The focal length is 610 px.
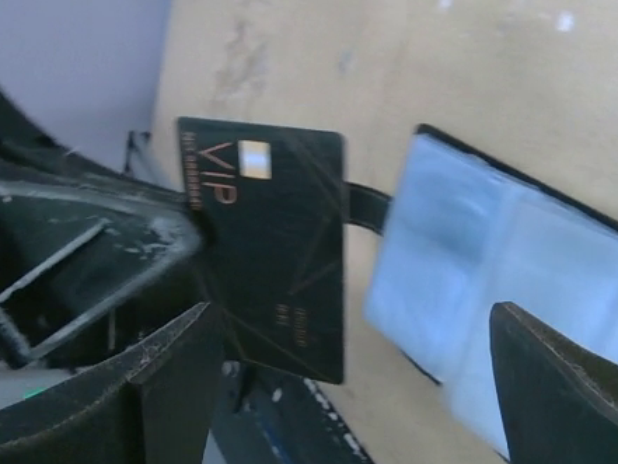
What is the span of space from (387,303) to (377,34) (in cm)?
14.1

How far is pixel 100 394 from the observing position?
0.09 metres

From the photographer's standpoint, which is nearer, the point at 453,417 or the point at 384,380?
the point at 453,417

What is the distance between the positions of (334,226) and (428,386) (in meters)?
0.14

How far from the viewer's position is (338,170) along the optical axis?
0.17m

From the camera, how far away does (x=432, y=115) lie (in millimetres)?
282

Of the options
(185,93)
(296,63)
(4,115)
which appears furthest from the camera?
(185,93)

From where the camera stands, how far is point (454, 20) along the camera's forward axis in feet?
0.89

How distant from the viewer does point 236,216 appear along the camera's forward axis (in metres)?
0.19

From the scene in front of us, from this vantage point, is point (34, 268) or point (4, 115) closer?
point (34, 268)

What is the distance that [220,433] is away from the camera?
0.47 meters

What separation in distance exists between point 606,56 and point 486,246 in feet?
0.27

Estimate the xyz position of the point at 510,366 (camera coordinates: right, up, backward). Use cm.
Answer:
(4.3, -2.8, -12.4)

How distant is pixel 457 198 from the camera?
253mm

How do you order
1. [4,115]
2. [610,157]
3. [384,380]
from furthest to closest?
1. [384,380]
2. [4,115]
3. [610,157]

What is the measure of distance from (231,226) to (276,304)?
0.094ft

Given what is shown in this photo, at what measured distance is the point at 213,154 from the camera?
182mm

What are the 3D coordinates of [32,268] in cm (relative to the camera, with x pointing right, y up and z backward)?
(-9.4, -1.3, -21.6)

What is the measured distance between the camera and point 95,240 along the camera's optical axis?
204 millimetres

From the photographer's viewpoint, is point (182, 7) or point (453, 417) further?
point (182, 7)

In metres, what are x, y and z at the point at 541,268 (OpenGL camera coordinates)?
(0.085, -0.013, -0.215)

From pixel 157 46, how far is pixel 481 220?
0.53 m

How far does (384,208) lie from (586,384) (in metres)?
0.22
